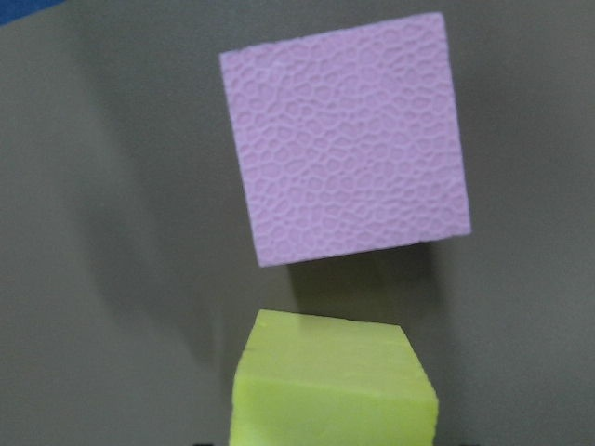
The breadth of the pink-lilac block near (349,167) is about 6 cm.
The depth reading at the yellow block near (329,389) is 13 cm.
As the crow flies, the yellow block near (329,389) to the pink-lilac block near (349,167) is 7 cm.
